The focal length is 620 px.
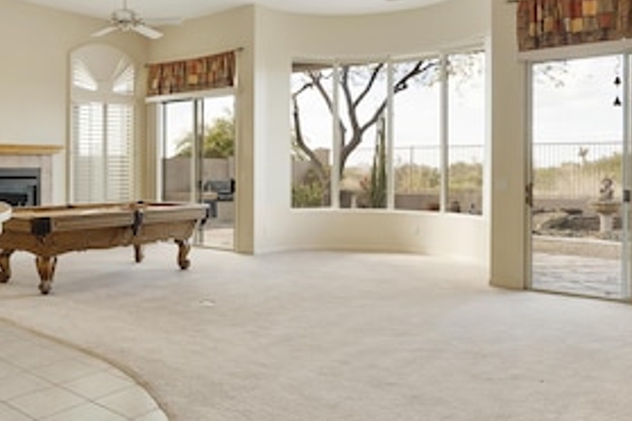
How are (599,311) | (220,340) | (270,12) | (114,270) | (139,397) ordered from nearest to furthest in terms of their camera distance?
(139,397), (220,340), (599,311), (114,270), (270,12)

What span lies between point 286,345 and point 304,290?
5.81 feet

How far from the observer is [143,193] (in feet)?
29.6

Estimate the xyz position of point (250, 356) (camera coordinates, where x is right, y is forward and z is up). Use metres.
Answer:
(-0.43, 3.80, -0.88)

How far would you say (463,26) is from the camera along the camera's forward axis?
305 inches

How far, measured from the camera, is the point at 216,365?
11.8 ft

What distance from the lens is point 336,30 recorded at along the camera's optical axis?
28.2 feet

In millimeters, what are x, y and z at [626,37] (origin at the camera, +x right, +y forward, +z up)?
(2477, 5486, 1444)

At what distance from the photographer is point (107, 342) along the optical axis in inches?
155

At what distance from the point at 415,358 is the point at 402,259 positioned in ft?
13.6

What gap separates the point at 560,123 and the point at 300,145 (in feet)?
12.5

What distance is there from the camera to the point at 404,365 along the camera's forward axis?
3.79m

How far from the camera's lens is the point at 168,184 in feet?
29.8

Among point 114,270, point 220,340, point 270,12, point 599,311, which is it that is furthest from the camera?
point 270,12

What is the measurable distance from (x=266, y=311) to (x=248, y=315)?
0.71ft

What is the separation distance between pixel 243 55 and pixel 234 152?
1326mm

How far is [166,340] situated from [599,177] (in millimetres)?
4024

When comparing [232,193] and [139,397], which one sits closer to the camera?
[139,397]

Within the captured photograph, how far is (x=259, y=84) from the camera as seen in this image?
7998 millimetres

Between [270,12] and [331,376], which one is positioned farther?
[270,12]

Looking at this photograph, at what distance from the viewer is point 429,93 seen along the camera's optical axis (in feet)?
27.6

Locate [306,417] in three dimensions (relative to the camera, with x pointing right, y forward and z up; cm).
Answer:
(-7, 295, -95)

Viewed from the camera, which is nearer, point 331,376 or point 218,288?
point 331,376
